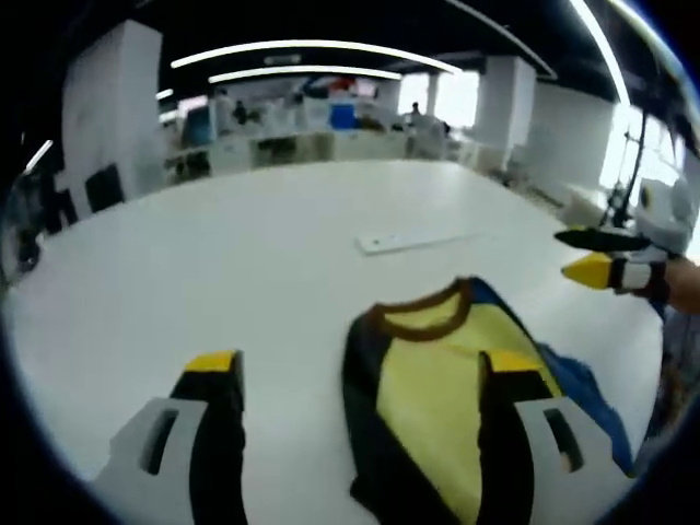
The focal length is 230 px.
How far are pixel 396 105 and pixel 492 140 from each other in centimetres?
279.0

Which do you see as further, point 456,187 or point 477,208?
point 456,187

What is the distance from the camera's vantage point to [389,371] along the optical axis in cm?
20.2

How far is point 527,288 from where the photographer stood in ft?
1.058

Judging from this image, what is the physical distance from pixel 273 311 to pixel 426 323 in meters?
0.185

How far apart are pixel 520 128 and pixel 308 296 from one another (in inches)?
178.44

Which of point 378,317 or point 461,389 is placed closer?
point 461,389

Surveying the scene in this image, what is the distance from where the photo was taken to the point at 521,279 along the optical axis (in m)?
0.341

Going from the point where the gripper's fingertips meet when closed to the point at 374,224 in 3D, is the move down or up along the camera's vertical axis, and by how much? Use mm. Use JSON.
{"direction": "up", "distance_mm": 113}

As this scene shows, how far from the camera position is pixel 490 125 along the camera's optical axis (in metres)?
3.220

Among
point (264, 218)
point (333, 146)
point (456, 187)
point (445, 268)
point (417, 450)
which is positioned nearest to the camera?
point (417, 450)

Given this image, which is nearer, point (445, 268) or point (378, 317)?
point (378, 317)

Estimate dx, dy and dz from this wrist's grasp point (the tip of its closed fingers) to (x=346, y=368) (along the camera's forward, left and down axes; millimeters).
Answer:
(68, 9, 49)

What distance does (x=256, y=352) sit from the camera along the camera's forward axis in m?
0.219

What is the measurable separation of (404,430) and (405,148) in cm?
248.2

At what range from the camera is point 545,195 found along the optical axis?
3148mm

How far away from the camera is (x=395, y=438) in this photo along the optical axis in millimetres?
138

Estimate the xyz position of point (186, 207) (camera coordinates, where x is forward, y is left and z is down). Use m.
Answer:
(0.503, 0.475, -0.136)

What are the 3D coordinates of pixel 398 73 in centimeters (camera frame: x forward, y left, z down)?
(451.4, -100.3, -463.5)

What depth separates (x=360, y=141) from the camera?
2052mm

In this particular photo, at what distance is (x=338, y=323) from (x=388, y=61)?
605.6 cm

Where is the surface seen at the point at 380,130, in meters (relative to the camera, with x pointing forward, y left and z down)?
(2.100, -0.211, -1.267)

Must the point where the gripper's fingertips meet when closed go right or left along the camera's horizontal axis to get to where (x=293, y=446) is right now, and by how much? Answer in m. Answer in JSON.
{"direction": "left", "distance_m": 0.054}

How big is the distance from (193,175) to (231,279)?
3.462 meters

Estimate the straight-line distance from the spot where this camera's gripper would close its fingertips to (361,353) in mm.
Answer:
98

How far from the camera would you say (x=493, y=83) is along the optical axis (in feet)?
9.154

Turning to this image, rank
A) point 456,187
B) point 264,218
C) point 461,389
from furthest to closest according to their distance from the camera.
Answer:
point 456,187, point 264,218, point 461,389
